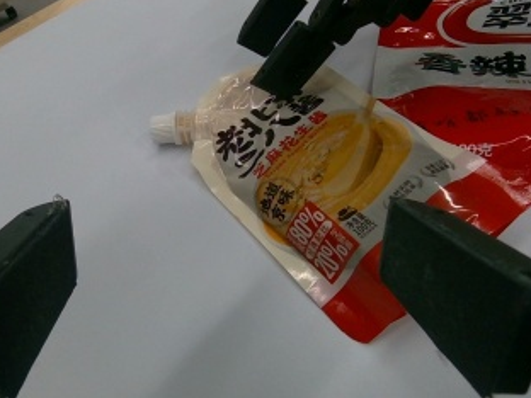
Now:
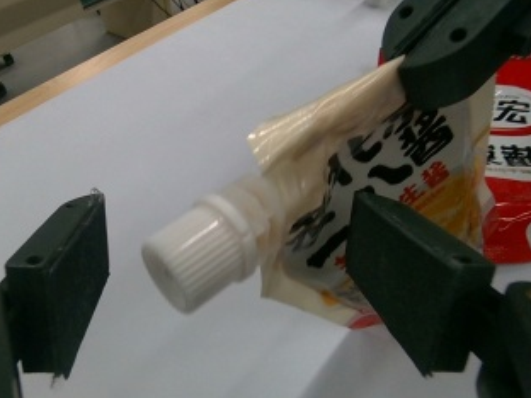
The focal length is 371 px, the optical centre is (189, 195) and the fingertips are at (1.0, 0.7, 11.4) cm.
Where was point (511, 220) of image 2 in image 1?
out of view
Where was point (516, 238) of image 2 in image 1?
out of view
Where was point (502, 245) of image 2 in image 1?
[526, 167]
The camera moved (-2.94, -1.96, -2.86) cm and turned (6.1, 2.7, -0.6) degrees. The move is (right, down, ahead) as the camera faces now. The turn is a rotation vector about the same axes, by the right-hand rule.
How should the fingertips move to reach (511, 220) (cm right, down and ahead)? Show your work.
Match in image 1: out of view, so can't triangulate
Depth ≈ 19.5 cm
Right of the camera ≈ 17.1 cm
Down from the camera ≈ 1.3 cm
Offset = (right, down, depth) - fingertips = (17.1, 1.3, 19.5) - (1.0, 0.7, 11.4) = (16.1, 0.6, 8.1) cm
Between the fingers? no
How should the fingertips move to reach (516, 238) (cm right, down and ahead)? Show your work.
Match in image 1: out of view, so can't triangulate
Depth ≈ 19.4 cm
Right of the camera ≈ 17.3 cm
Down from the camera ≈ 2.3 cm
Offset = (right, down, depth) - fingertips = (17.3, 2.3, 19.4) - (1.0, 0.7, 11.4) = (16.3, 1.6, 8.0) cm
Between the fingers? no
